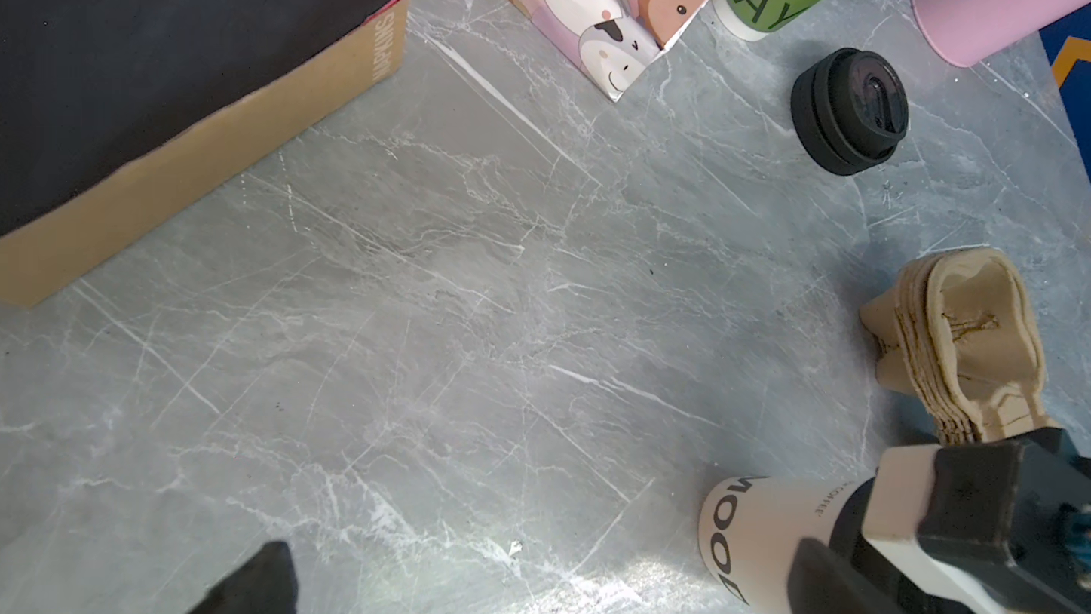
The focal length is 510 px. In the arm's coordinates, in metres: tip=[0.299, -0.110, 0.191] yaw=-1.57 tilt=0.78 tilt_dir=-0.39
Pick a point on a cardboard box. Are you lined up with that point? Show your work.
Cardboard box: pixel (28, 265)
Where the gripper would land if it went straight down: (421, 472)
Offset right in the picture ~ -0.155 m
Offset up in the picture ~ 0.078 m
Picture right, in the arm's axes = (cos(yaw), sin(yaw)) = (cos(-1.57), sin(-1.57)) = (0.001, -1.000)
Picture up, in the arm's axes = (-sin(yaw), cos(yaw)) = (1.000, 0.001)
Move = offset right * picture right + offset up * picture up = -0.155 * (0.001, -1.000) + 0.078 * (1.000, 0.001) = (0.078, 0.155) m
Target = tip + move = (0.299, -0.110) + (0.078, 0.155) = (0.377, 0.045) m
Length of the move = sqrt(0.078**2 + 0.155**2) = 0.174 m
Lined up (within 0.02 m)? 0.174 >= 0.02, so no
